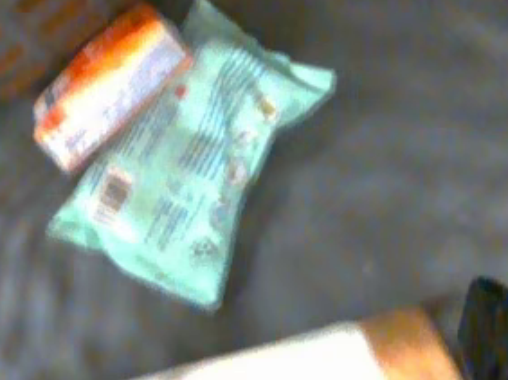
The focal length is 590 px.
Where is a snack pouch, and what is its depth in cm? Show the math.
Pixel: (150, 211)
Edge pixels: (130, 272), (259, 48)
Size in the image = sqrt((259 - 130)**2 + (272 - 48)**2) = 258 px
Physical size ~ 11.6 cm
Distance from the camera = focal length * physical size / size in the image = 590 * 11.6 / 258 = 26.5 cm
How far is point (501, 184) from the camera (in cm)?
26.6
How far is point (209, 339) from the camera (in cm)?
26.9
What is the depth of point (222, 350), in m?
0.267
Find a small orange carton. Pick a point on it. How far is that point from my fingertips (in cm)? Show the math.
Where the fingertips would meet: at (183, 315), depth ~ 9.5 cm
Small orange carton: at (136, 58), depth ~ 24.8 cm
Ahead = object depth - fingertip depth = 24.8 - 9.5 = 15.3 cm
Right of the fingertips ~ -2.2 cm
Down from the fingertips ~ -5.5 cm
Distance = sqrt(ahead**2 + right**2 + down**2) = sqrt(15.3**2 + (-2.2)**2 + (-5.5)**2) = 16.4 cm
